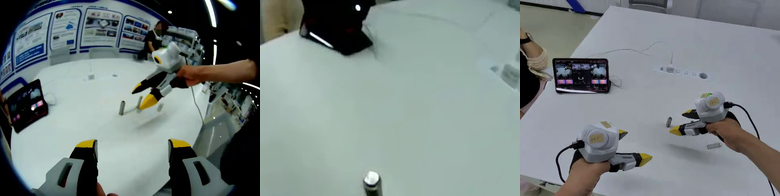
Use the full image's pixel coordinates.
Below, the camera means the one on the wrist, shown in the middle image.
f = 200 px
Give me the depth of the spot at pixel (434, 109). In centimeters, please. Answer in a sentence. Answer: In this image, the depth of the spot at pixel (434, 109) is roughly 28.5 centimetres.
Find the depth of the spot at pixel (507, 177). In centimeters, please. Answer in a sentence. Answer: Along the camera's viewing axis, the spot at pixel (507, 177) is 20.1 centimetres out.
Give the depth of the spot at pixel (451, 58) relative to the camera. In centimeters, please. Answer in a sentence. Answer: Judging by eye, the spot at pixel (451, 58) is 39.0 centimetres from the camera.
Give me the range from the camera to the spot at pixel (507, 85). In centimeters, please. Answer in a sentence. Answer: From where the picture was taken, the spot at pixel (507, 85) is about 32.6 centimetres away.
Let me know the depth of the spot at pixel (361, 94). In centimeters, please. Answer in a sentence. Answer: The photo places the spot at pixel (361, 94) at a depth of 31.3 centimetres.
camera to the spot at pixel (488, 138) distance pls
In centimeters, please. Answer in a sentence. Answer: The camera sees the spot at pixel (488, 138) at a depth of 24.4 centimetres.
